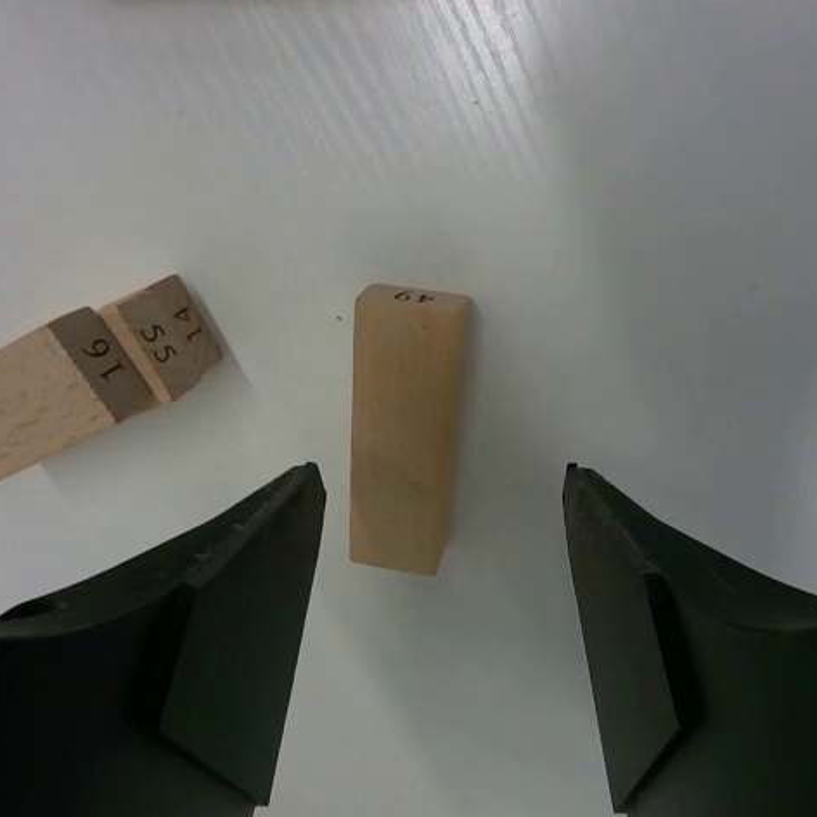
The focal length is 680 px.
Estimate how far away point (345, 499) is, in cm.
19.4
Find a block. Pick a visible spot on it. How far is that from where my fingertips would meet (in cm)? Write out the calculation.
Where the fingertips would meet: at (439, 487), depth ≈ 14.9 cm
Block: at (412, 331), depth ≈ 15.5 cm
Ahead = object depth - fingertip depth = 15.5 - 14.9 = 0.6 cm
Right of the fingertips ≈ -0.6 cm
Down from the fingertips ≈ -3.5 cm
Total distance = sqrt(ahead^2 + right^2 + down^2) = sqrt(0.6^2 + (-0.6)^2 + (-3.5)^2) = 3.6 cm
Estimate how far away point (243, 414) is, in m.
0.187
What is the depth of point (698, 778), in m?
0.068
